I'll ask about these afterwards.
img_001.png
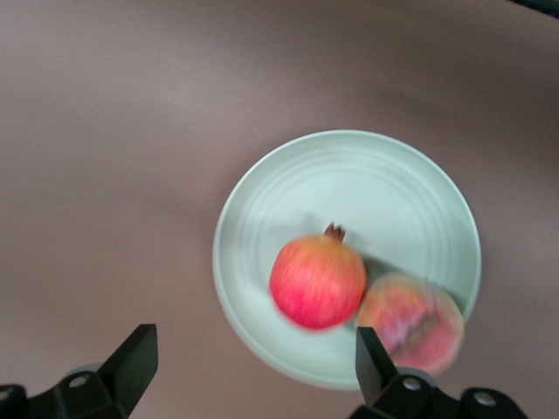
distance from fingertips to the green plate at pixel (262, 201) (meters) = 0.160
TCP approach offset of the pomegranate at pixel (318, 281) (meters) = 0.091
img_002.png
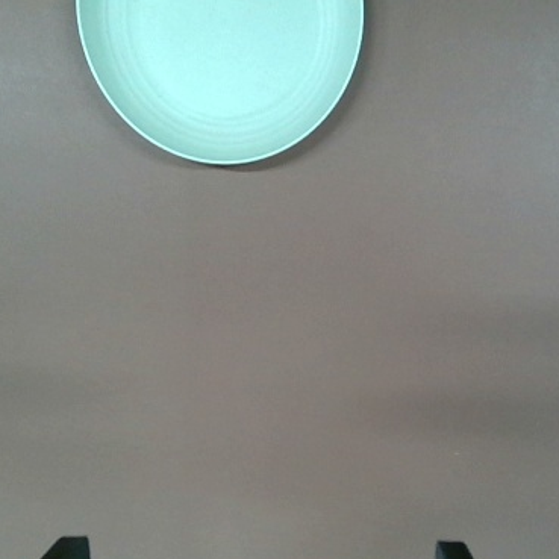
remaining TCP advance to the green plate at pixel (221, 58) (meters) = 0.354
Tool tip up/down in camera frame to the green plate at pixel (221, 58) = up
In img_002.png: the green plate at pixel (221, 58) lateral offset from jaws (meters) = left 0.057
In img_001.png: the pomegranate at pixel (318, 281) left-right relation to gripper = right
